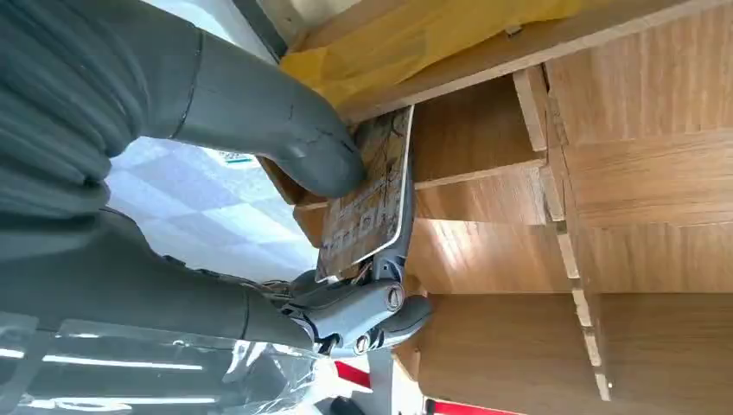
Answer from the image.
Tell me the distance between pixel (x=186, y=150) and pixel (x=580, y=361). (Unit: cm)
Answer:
Approximately 173.9 cm.
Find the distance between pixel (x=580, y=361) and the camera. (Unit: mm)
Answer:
Its depth is about 198 mm.
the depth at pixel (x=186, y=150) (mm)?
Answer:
Somewhere near 1640 mm.
